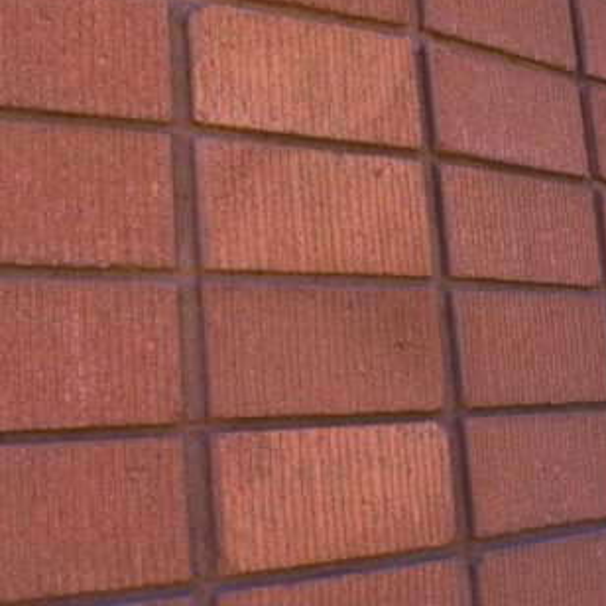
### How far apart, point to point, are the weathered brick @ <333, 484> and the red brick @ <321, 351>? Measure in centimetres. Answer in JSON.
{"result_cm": 5.5}

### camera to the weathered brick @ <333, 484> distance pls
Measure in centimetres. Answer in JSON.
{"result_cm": 70.3}

